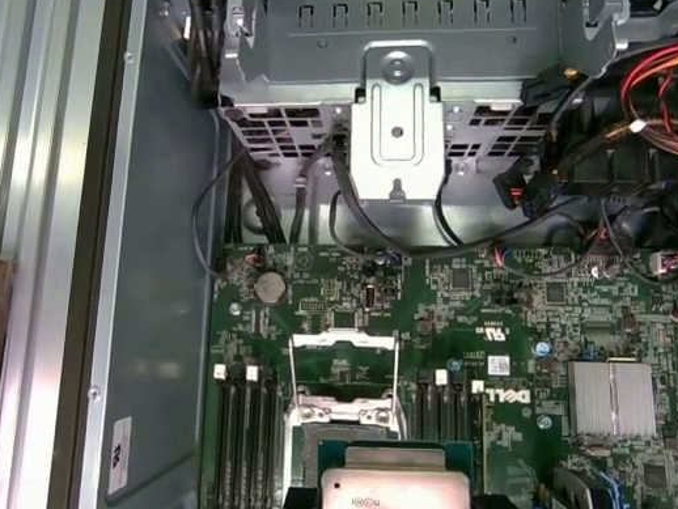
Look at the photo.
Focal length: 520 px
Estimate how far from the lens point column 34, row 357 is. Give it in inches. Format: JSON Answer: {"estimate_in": 14.5}
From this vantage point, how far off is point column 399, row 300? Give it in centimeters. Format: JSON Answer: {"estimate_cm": 33.7}
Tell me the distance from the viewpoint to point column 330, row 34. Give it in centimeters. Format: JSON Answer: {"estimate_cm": 27.9}
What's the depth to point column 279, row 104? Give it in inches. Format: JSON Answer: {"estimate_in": 11.0}
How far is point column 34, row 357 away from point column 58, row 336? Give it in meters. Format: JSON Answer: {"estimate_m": 0.023}
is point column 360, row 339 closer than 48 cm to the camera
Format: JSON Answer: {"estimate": true}
